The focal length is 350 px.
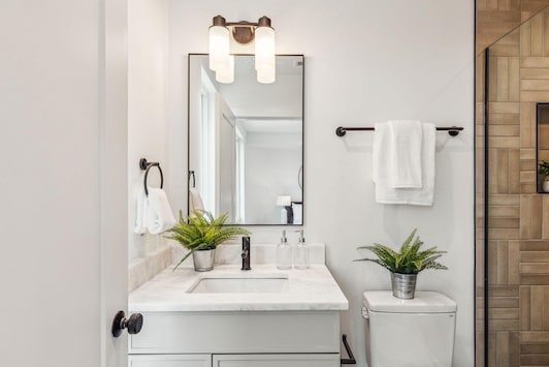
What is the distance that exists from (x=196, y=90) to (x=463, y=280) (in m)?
1.69

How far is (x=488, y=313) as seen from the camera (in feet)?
5.64

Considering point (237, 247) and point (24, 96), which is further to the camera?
point (237, 247)

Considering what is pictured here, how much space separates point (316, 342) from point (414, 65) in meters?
1.44

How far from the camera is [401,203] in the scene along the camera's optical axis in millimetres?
1725

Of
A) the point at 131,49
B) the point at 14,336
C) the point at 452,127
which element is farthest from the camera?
the point at 452,127

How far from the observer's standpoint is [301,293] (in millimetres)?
1295

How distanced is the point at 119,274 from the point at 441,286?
1.61 meters

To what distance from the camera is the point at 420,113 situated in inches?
71.7

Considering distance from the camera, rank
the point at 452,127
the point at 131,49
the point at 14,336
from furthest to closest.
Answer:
the point at 452,127, the point at 131,49, the point at 14,336

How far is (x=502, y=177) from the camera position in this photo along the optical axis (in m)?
1.65

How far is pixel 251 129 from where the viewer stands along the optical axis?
72.0 inches

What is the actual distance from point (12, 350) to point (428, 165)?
1687 mm

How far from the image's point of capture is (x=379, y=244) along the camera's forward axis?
5.91 feet

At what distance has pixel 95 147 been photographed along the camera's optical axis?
2.23 feet

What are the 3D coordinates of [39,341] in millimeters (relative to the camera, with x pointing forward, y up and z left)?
(512, -229, 340)

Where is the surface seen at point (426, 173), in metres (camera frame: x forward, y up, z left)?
(1.71, 0.05, -0.74)

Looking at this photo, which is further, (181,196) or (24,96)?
(181,196)

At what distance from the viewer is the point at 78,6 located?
0.63 m

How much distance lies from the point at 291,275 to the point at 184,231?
1.76 feet

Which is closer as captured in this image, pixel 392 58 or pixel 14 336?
pixel 14 336

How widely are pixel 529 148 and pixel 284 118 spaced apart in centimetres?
111

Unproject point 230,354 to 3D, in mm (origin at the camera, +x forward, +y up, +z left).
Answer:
(1165, -567, 145)
